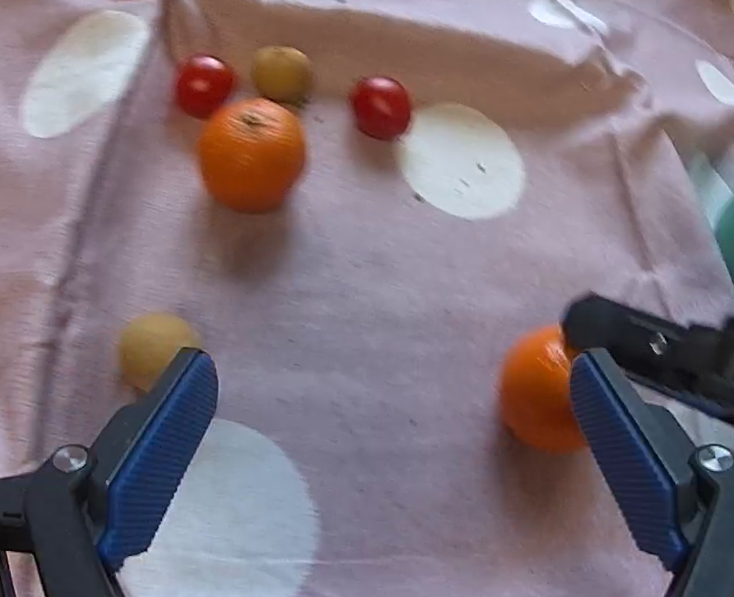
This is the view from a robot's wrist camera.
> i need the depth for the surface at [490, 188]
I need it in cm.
Roughly 22.6 cm.
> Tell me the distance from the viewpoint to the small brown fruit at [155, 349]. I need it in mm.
Roughly 140 mm.
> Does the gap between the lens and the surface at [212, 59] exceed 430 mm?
Nope.
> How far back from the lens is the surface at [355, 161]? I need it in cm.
Roughly 21.4 cm.
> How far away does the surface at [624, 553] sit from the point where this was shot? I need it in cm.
Roughly 15.7 cm.
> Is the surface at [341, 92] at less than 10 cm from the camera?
Nope.
